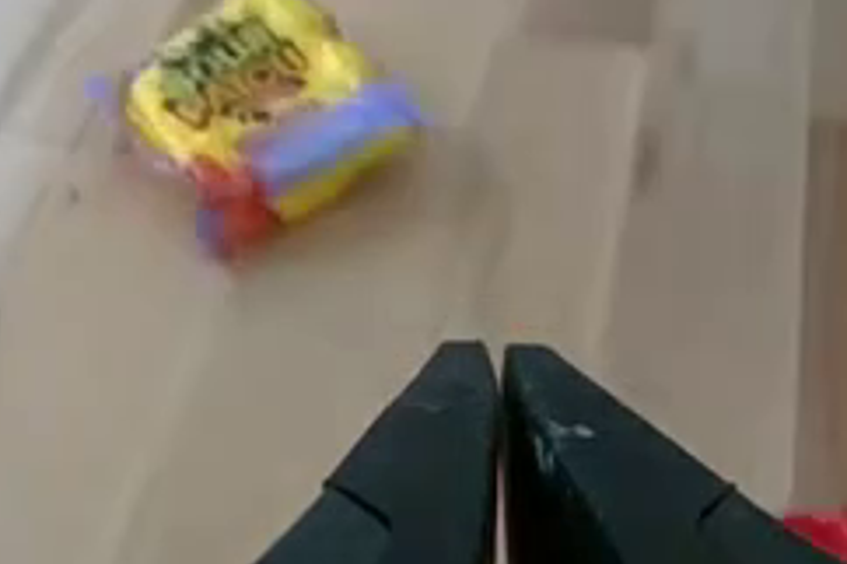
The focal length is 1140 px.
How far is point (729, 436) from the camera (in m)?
0.243
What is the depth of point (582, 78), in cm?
32.1
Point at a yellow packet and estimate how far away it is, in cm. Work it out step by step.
Location: (264, 106)
Edges: (176, 171), (353, 45)
Apparent span = √((353 − 176)² + (171 − 45)²) = 217 px
Actual span ≈ 6.0 cm
Depth = focal length × actual span / apparent span = 1140 × 6.0 / 217 = 31.5 cm
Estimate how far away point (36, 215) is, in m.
0.303
